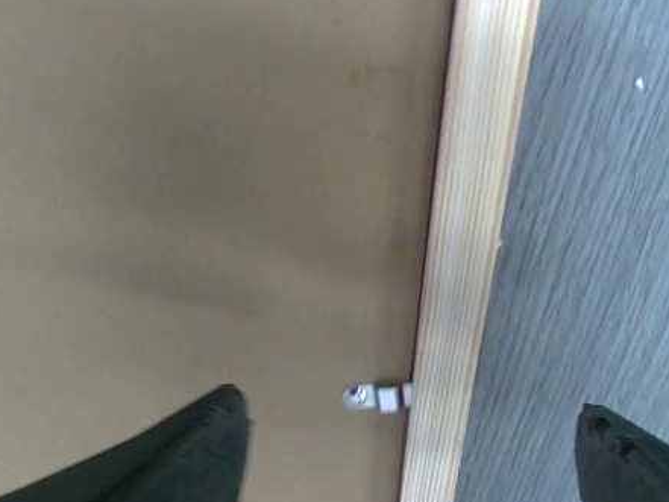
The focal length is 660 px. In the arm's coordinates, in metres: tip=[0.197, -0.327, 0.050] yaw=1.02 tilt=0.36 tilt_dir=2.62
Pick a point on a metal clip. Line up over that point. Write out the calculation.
Metal clip: at (367, 398)
Where the gripper would land: (415, 367)
Offset right in the image: about -0.013 m
Offset up in the image: about -0.016 m
Image right, in the arm's axes = (cos(yaw), sin(yaw)) = (cos(1.02), sin(1.02)) = (0.523, 0.852)
Image up, in the arm's axes = (-sin(yaw), cos(yaw)) = (-0.852, 0.523)
Move = offset right * image right + offset up * image up = -0.013 * (0.523, 0.852) + (-0.016) * (-0.852, 0.523) = (0.007, -0.019) m
Goal = tip + move = (0.197, -0.327) + (0.007, -0.019) = (0.204, -0.346) m
Distance to move = sqrt(0.007^2 + (-0.019)^2) = 0.02025 m
Lined up before moving (within 0.02 m)? 0.02025 >= 0.02, so no
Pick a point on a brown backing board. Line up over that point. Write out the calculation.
Brown backing board: at (108, 152)
Where the gripper would land: (415, 367)
Offset right in the image: about -0.070 m
Offset up in the image: about 0.052 m
Image right, in the arm's axes = (cos(yaw), sin(yaw)) = (cos(1.02), sin(1.02)) = (0.523, 0.852)
Image up, in the arm's axes = (-sin(yaw), cos(yaw)) = (-0.852, 0.523)
Move = offset right * image right + offset up * image up = -0.070 * (0.523, 0.852) + 0.052 * (-0.852, 0.523) = (-0.081, -0.032) m
Goal = tip + move = (0.197, -0.327) + (-0.081, -0.032) = (0.116, -0.359) m
Distance to move = sqrt((-0.081)^2 + (-0.032)^2) = 0.087 m
Lined up before moving (within 0.02 m)? 0.087 >= 0.02, so no
